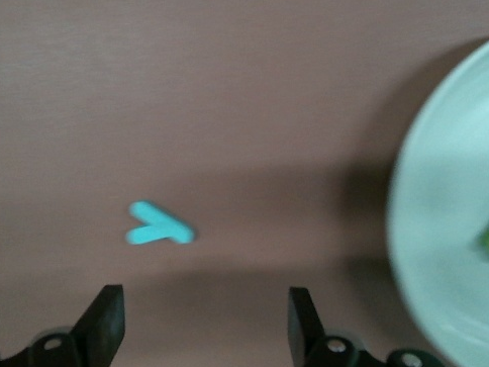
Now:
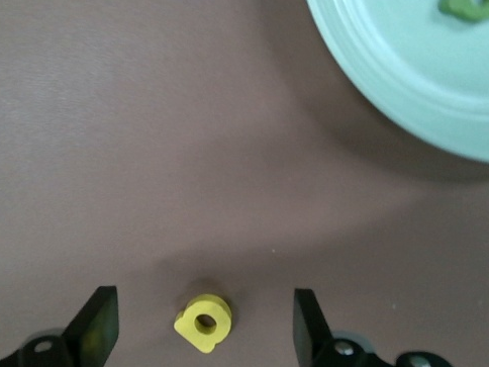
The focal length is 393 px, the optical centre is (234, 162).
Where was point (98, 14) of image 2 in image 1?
[215, 150]
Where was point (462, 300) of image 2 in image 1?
out of view
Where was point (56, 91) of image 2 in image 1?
[157, 197]
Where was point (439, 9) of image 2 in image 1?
[478, 242]
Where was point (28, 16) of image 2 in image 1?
[157, 131]
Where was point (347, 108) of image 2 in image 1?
[382, 288]
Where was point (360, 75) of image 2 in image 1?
[408, 286]
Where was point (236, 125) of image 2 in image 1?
[292, 273]
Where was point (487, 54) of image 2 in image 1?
out of view
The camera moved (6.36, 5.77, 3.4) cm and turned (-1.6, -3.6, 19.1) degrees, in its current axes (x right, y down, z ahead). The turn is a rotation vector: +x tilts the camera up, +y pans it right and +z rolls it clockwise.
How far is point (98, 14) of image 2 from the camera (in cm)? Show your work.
Match in image 1: (215, 150)
Lens distortion: small
Without the rotation = (215, 150) rotated by (1.6, 3.6, -19.1) degrees = (235, 142)
Shift in x = 235 − 98 = 137 px
Pixels from centre = 235 − 234 = 1 px
Depth = (focal length × move right − pixels from centre × move ahead) / shift = (393 × 6.36 − 1 × 3.4) / 137 = (2499.48 − 3.4) / 137 = 2496.08 / 137 = 18.2 cm
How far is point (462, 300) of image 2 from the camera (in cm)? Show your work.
Match in image 1: out of view, so can't triangulate
Depth by eye ≈ 19.8 cm
